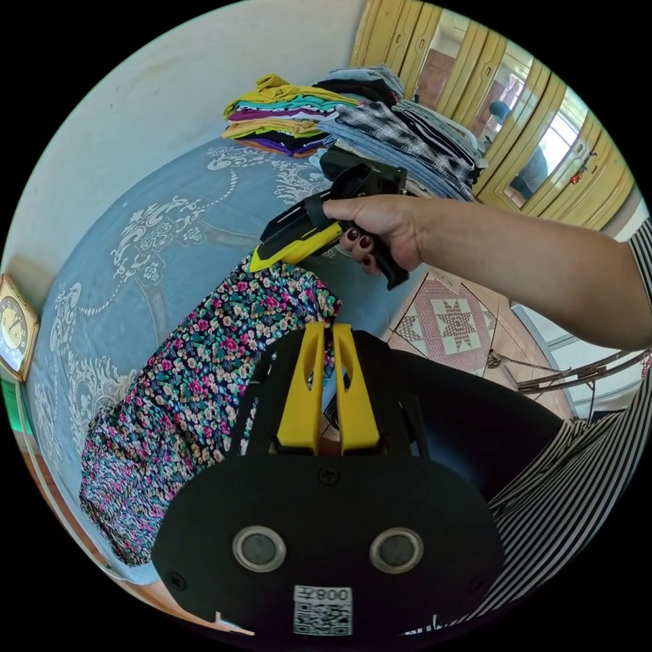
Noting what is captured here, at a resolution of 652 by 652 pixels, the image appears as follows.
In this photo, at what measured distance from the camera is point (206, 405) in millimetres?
200

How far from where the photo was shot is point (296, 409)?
0.072 m

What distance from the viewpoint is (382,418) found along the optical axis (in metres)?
0.068

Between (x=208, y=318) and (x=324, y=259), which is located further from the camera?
(x=324, y=259)

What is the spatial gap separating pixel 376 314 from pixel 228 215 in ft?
1.169

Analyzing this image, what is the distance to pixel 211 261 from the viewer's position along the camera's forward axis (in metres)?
0.284

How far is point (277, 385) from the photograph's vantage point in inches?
3.17

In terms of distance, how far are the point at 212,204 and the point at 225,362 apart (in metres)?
0.376

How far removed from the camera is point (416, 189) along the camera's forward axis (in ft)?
1.035

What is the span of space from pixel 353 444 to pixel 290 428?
0.079ft

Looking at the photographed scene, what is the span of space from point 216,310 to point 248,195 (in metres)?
0.302

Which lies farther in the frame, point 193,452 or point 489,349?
point 489,349

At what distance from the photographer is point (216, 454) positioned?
0.184m

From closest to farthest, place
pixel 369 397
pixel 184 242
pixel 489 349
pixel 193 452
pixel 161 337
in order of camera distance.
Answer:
pixel 369 397 → pixel 193 452 → pixel 161 337 → pixel 184 242 → pixel 489 349

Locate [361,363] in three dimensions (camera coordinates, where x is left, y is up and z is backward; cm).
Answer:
(-1.6, -1.5, -9.2)

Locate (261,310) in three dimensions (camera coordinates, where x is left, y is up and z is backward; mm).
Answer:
(90, 30, -241)

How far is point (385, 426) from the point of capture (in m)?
0.065

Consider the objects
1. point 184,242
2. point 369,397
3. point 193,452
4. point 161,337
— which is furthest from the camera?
point 184,242

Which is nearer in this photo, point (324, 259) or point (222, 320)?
point (222, 320)

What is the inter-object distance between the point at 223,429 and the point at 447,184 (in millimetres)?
561

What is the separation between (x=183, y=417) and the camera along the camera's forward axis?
0.191 m

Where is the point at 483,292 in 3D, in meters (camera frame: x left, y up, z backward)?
(-1.082, 0.287, -1.058)

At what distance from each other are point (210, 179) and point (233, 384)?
1.788 feet
